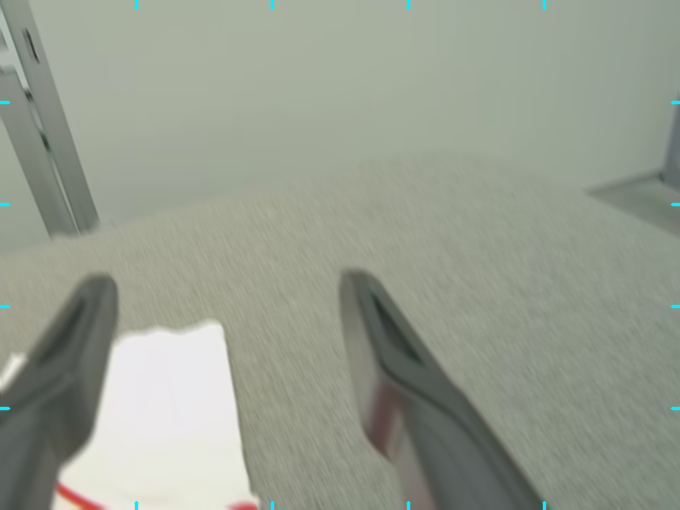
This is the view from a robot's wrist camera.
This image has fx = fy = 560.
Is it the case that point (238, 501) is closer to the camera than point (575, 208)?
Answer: Yes
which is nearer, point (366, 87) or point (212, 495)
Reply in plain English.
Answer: Pretty sure it's point (212, 495).
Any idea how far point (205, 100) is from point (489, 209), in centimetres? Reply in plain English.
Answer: 44.6 centimetres
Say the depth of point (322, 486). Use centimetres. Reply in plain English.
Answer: Its depth is about 23.0 centimetres.
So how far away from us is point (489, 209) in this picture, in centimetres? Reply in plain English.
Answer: Estimated at 42.6 centimetres.
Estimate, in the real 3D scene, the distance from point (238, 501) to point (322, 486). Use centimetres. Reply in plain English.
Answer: About 3.8 centimetres apart.
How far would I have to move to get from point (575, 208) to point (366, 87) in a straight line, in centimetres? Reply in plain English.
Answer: Looks like 44.6 centimetres.
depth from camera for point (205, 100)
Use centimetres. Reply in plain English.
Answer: About 72.7 centimetres.
